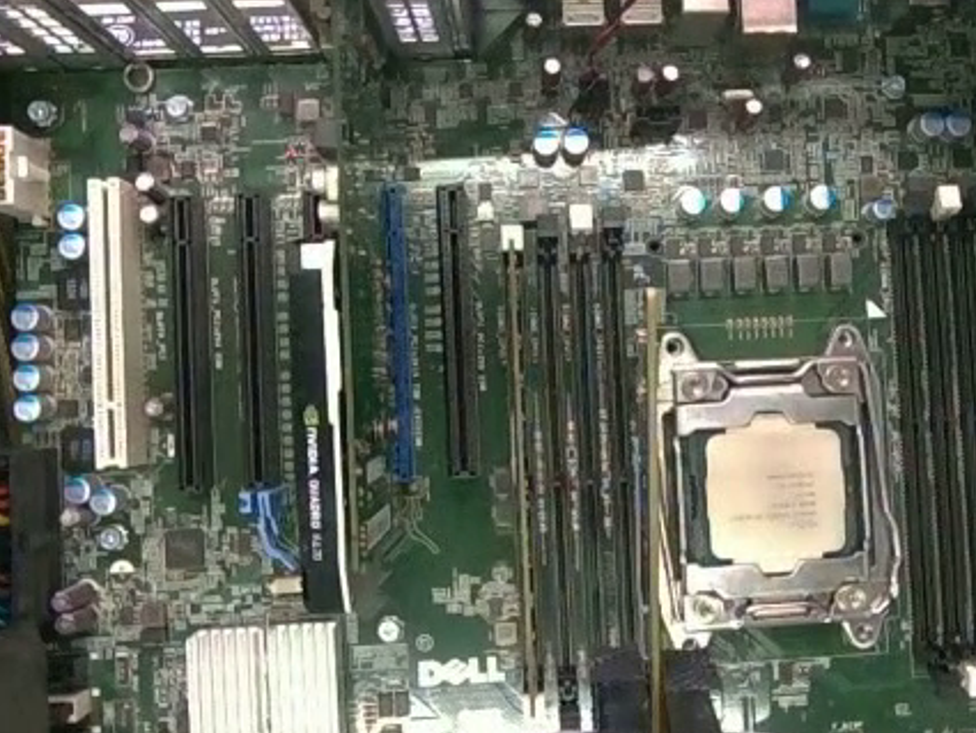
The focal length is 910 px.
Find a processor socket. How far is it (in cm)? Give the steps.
Pixel: (777, 511)
Endpoints: (773, 361), (782, 623)
Size in pixels = sqrt((782 - 773)^2 + (623 - 361)^2) = 262 px
Physical size: about 8.2 cm
Depth = focal length * physical size / size in pixels = 910 * 8.2 / 262 = 28.5 cm
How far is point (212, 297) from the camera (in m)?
0.281
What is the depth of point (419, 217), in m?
0.287
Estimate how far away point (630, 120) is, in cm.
29.1
